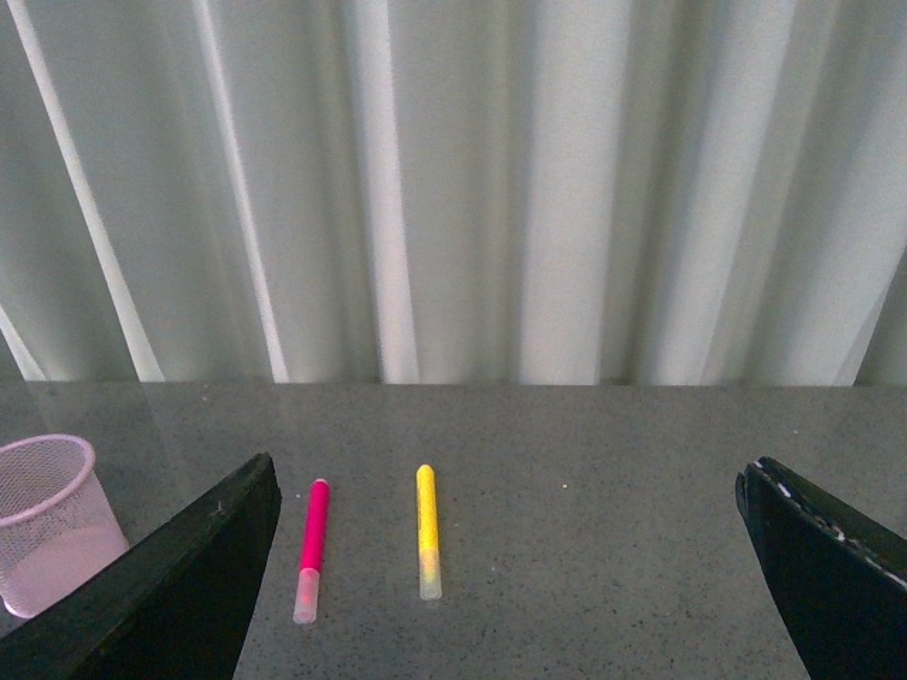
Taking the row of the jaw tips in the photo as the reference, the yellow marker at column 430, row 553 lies below it.
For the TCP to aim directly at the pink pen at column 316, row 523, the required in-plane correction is 0.120 m left and 0.282 m down.
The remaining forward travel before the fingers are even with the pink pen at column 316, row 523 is 0.246 m.
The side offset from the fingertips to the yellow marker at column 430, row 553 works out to 0.027 m left.
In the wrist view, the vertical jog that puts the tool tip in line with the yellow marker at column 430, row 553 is 0.283 m down.
